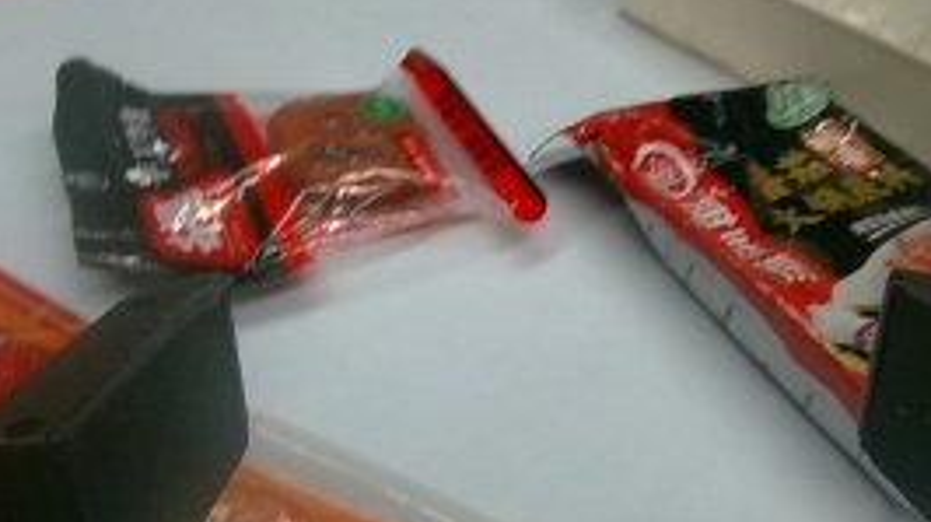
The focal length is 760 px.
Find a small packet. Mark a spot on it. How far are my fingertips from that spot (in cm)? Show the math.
Where the fingertips would meet: pixel (541, 310), depth ≈ 10.8 cm
Small packet: pixel (232, 180), depth ≈ 25.8 cm
Ahead = object depth - fingertip depth = 25.8 - 10.8 = 15.0 cm
Right of the fingertips ≈ -9.8 cm
Down from the fingertips ≈ -5.1 cm
Distance = sqrt(ahead^2 + right^2 + down^2) = sqrt(15.0^2 + (-9.8)^2 + (-5.1)^2) = 18.6 cm
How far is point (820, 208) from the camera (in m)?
0.29
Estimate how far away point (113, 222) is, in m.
0.23
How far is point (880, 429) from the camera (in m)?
0.09
